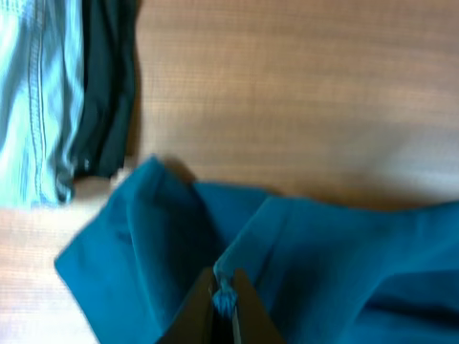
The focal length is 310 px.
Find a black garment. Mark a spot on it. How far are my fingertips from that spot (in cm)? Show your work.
Where the fingertips would meet: pixel (223, 282), depth ≈ 9.5 cm
Black garment: pixel (109, 15), depth ≈ 29.6 cm
Ahead = object depth - fingertip depth = 29.6 - 9.5 = 20.1 cm
Right of the fingertips ≈ -11.1 cm
Down from the fingertips ≈ -18.5 cm
Total distance = √(ahead² + right² + down²) = √(20.1² + (-11.1)² + (-18.5)²) = 29.5 cm
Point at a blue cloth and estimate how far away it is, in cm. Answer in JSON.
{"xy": [420, 285], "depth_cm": 34.0}
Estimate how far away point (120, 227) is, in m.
0.32
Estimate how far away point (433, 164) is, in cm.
35.1
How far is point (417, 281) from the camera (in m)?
0.34
